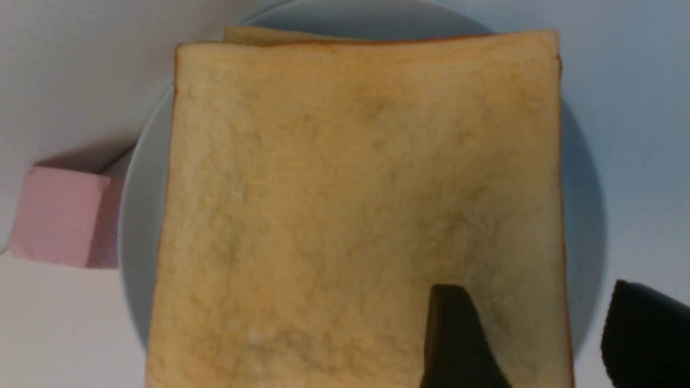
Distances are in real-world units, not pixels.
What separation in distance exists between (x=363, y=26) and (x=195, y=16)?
0.223 ft

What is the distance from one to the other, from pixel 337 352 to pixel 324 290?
0.017 meters

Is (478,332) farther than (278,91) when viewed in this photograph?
No

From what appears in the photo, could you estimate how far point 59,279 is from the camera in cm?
21.9

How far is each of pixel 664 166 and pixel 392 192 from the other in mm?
125

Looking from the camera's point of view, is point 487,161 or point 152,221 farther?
point 152,221

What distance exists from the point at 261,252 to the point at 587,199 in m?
0.134

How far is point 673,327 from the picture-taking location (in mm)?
96

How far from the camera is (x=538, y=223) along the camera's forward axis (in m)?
0.137

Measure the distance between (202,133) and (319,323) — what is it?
69 mm

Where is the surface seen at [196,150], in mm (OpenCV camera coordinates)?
(-48, -16, 153)

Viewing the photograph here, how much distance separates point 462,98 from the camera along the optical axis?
0.500 ft

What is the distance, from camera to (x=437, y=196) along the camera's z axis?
0.144 meters

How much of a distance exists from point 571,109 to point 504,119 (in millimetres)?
73

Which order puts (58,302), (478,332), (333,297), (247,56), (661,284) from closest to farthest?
(478,332) → (333,297) → (247,56) → (661,284) → (58,302)

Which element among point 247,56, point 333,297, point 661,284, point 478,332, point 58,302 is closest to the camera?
point 478,332

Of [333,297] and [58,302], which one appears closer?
[333,297]

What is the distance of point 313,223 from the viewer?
14.6 centimetres

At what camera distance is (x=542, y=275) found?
127mm

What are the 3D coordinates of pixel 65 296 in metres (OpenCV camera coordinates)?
(-0.126, 0.043, 0.218)

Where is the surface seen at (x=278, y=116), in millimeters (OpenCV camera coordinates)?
(-22, -27, 155)

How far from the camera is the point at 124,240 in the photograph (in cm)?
19.7

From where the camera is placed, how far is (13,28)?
0.476 ft
